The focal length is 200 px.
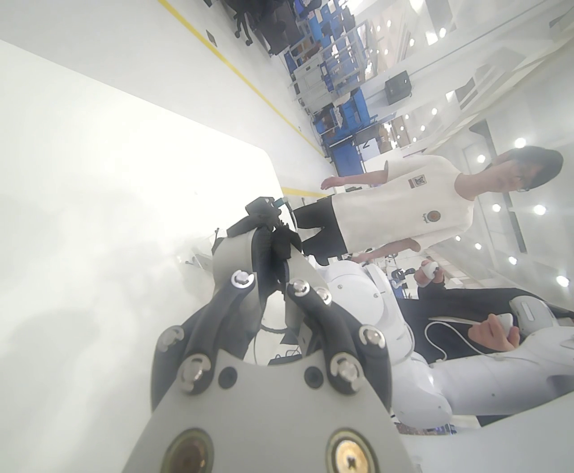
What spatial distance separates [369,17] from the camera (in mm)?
4189

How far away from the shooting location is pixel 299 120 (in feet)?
13.823

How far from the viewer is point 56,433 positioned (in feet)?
0.595

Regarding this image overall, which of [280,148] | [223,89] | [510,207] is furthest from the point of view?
[510,207]

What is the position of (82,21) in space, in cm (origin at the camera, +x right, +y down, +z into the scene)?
(-96.0, -105.7, 98.9)

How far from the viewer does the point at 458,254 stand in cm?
503.0

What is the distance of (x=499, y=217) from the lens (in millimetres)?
4279

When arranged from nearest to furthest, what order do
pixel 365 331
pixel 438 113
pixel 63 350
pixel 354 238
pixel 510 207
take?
1. pixel 365 331
2. pixel 63 350
3. pixel 354 238
4. pixel 510 207
5. pixel 438 113

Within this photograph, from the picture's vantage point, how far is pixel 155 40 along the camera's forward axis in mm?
1380

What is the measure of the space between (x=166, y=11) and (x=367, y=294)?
2.464 m

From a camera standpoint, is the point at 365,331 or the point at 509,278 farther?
the point at 509,278

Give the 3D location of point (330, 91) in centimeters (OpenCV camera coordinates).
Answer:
(122.0, -323.8, 449.9)

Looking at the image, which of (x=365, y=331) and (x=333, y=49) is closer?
(x=365, y=331)

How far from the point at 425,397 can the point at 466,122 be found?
678.3 cm

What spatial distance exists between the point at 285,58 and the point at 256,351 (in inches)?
225.21

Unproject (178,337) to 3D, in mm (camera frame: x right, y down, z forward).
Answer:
(-36, 38, 74)

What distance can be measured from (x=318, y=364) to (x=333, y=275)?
0.243 m

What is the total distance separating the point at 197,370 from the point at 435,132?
23.090ft

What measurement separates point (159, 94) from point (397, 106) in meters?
5.164

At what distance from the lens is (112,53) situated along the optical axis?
108.3 cm

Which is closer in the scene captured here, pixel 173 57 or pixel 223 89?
pixel 173 57

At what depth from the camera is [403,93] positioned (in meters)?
4.315

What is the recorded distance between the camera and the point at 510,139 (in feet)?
13.186
